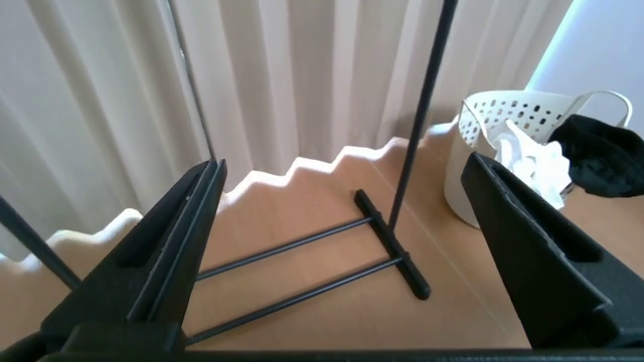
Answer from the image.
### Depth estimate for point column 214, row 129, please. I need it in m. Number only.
0.918

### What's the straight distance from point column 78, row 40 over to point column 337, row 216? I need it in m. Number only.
0.808

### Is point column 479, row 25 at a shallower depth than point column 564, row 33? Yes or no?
Yes

